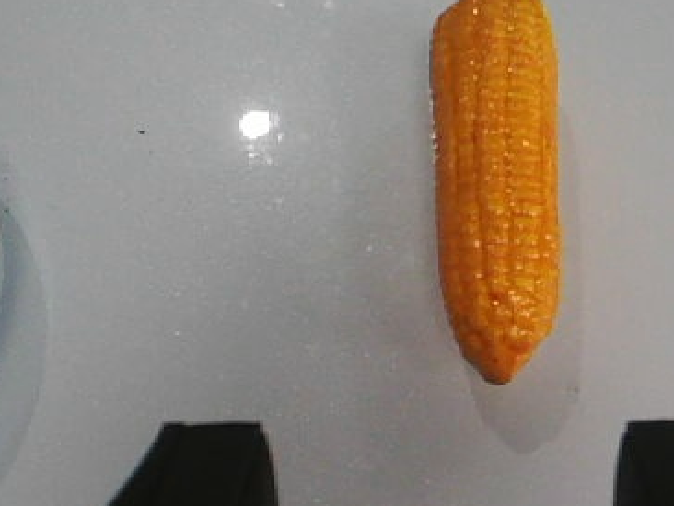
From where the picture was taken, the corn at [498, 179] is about 280 millimetres away.
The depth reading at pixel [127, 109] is 353 millimetres.
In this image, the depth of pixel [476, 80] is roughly 292 millimetres.
